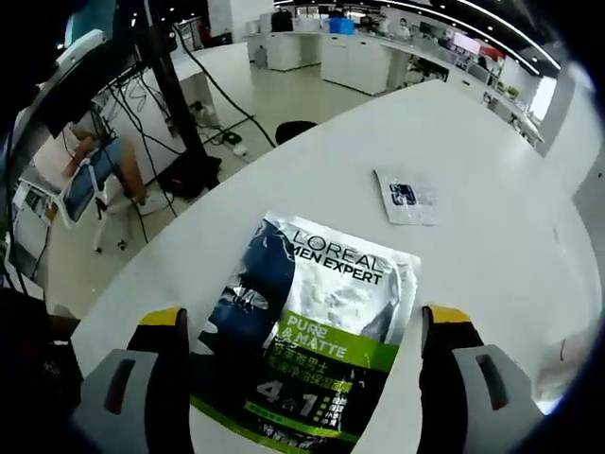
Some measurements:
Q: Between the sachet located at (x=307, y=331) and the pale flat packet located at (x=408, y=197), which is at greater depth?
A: pale flat packet
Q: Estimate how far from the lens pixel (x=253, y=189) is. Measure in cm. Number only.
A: 16.6
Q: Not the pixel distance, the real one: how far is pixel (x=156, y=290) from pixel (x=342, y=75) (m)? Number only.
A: 2.827
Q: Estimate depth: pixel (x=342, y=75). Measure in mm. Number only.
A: 2045
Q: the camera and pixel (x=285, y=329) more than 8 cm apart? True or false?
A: true
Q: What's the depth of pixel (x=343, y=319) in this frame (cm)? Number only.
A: 11.1
